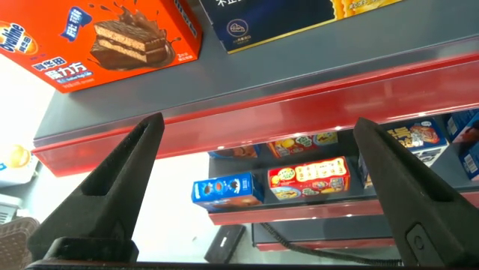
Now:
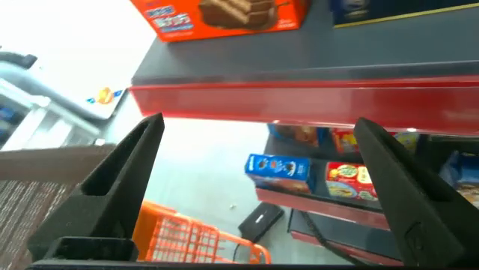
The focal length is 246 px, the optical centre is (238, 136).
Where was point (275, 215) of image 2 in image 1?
[238, 233]
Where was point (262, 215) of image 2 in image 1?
[225, 238]
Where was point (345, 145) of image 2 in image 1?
[280, 150]
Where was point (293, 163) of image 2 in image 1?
[236, 181]
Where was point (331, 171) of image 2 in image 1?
[273, 178]
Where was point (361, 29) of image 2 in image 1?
[251, 51]
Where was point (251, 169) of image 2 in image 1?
[198, 198]
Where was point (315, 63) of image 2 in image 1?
[218, 89]
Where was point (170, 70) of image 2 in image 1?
[76, 123]
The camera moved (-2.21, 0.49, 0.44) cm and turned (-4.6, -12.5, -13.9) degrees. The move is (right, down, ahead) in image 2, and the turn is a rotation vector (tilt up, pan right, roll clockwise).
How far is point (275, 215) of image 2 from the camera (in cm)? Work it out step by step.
Same point in image 1: (238, 233)
Lens distortion: small
Corrected for the turn = (238, 233) rotated by (4.6, 12.5, 13.9) degrees = (270, 216)
Shift in x = 270 - 275 = -5 px, too small to triangulate
Depth by eye: about 98.5 cm
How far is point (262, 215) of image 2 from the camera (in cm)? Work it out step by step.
Same point in image 1: (225, 238)
Lens distortion: small
Corrected for the turn = (225, 238) rotated by (4.6, 12.5, 13.9) degrees = (257, 216)
Shift in x = 257 - 262 = -5 px, too small to triangulate
Depth by eye: about 100.8 cm
